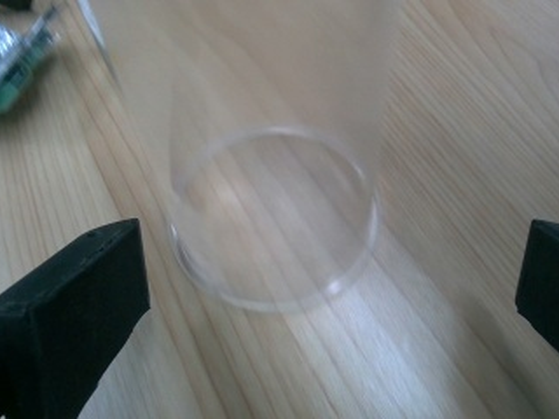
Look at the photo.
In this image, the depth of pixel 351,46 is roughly 17 centimeters.
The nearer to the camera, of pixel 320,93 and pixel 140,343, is pixel 140,343.
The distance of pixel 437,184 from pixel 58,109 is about 15 centimeters.
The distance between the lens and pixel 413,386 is 10 centimeters.
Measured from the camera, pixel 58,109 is 16 centimeters away.
